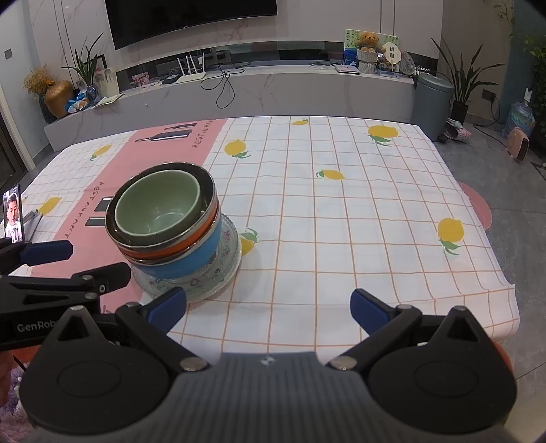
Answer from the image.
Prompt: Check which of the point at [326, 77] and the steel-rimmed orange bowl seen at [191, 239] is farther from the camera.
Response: the point at [326, 77]

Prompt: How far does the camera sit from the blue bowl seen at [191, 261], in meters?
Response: 0.252 m

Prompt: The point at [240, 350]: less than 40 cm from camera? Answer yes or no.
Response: yes

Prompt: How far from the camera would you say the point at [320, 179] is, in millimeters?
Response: 444 mm

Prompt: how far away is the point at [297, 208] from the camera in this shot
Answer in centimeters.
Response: 39.6 cm

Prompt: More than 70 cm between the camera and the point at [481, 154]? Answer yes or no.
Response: yes

